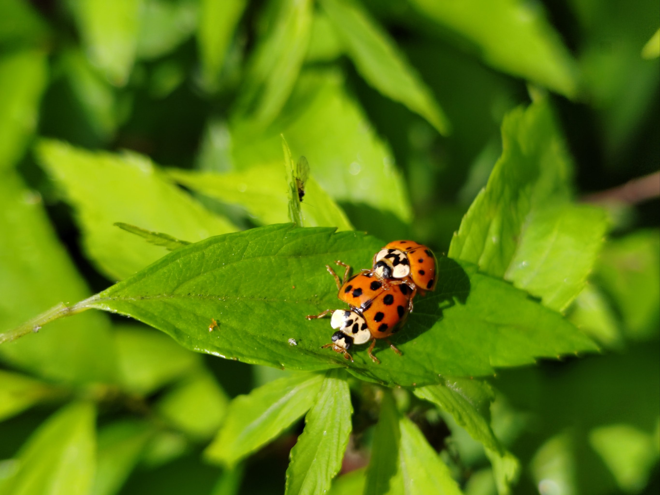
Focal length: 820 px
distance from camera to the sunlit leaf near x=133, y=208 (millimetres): 70
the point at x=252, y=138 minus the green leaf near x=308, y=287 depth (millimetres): 26
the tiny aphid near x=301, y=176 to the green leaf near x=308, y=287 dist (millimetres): 9
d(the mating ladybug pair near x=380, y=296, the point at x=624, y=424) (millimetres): 44
